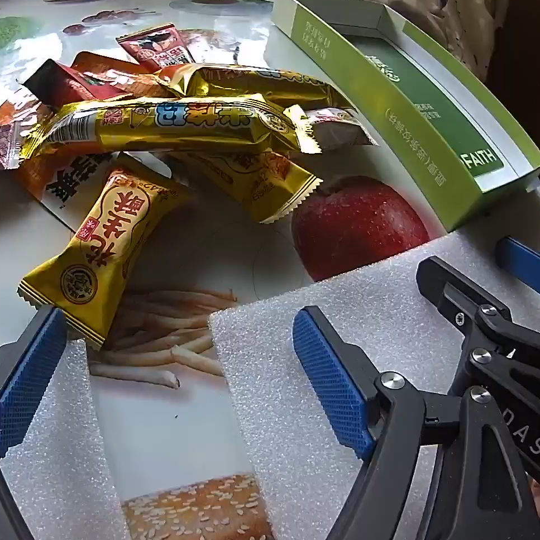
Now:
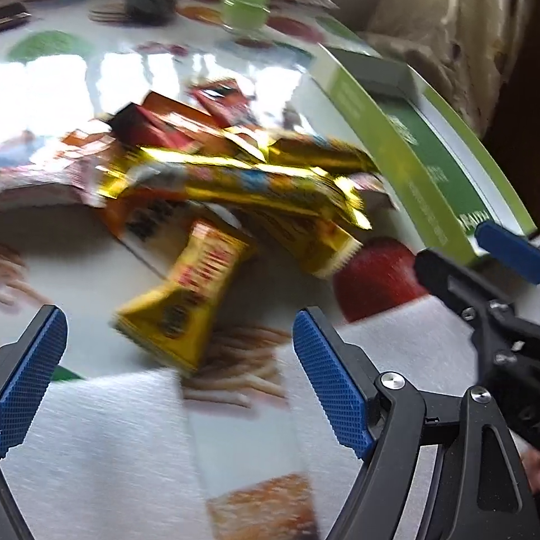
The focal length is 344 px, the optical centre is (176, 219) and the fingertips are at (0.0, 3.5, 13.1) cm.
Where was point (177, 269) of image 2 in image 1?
[83, 223]
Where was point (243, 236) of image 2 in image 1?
[173, 184]
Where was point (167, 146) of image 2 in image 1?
[89, 98]
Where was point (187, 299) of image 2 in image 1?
[89, 256]
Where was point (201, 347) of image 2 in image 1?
[110, 313]
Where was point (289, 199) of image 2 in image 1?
[213, 129]
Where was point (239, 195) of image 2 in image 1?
[159, 136]
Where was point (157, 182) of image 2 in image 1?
[69, 134]
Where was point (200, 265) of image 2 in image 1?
[106, 216]
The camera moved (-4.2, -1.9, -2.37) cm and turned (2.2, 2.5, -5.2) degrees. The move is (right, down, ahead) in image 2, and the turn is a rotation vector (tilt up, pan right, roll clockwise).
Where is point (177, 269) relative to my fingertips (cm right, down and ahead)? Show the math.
Match in image 1: (83, 223)
Lens distortion: small
Without the rotation = (83, 223) rotated by (-2.2, -2.5, 5.2) degrees = (66, 227)
Shift in x = 66 - 177 = -111 px
Pixels from centre = 66 - 176 = -110 px
Depth = (focal length · move right - pixels from centre · move ahead) / shift = (344 · (-4.2) - (-110) · (-2.37)) / (-111) = (-1444.8 - 260.7) / (-111) = -1705.5 / (-111) = 15.4 cm
Right of the camera = (x - centre x) · depth / focal length = (177 - 176) · 15.4 / 344 = 0.0 cm
Down from the camera = (y - centre y) · depth / focal length = (269 - 219) · 15.4 / 344 = 2.2 cm
From the fingertips = (right, down, depth) - fingertips = (0.0, 2.2, 15.4) - (0.0, 3.5, 13.1) = (0.0, -1.3, 2.3) cm
Would the fingertips close on that exact spot? no
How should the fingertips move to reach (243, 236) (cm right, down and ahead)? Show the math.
Match in image 1: (173, 184)
Lens distortion: small
Without the rotation = (173, 184) rotated by (-2.2, -2.5, 5.2) degrees = (161, 196)
Shift in x = 161 - 243 = -82 px
Pixels from centre = 161 - 176 = -15 px
Depth = (focal length · move right - pixels from centre · move ahead) / shift = (344 · (-4.2) - (-15) · (-2.37)) / (-82) = (-1444.8 - 35.55) / (-82) = -1480.35 / (-82) = 18.1 cm
Right of the camera = (x - centre x) · depth / focal length = (243 - 176) · 18.1 / 344 = 3.5 cm
Down from the camera = (y - centre y) · depth / focal length = (236 - 219) · 18.1 / 344 = 0.9 cm
From the fingertips = (right, down, depth) - fingertips = (3.5, 0.9, 18.1) - (0.0, 3.5, 13.1) = (3.5, -2.6, 5.0) cm
Would the fingertips close on that exact spot? no
